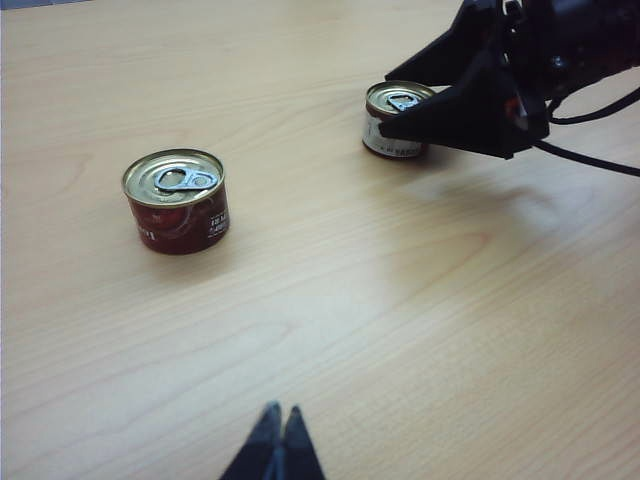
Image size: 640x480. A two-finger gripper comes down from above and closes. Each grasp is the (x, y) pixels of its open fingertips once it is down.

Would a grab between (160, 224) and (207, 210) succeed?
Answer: No

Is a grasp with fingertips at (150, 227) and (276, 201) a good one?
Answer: No

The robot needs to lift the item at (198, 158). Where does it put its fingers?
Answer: [[115, 228], [247, 202]]

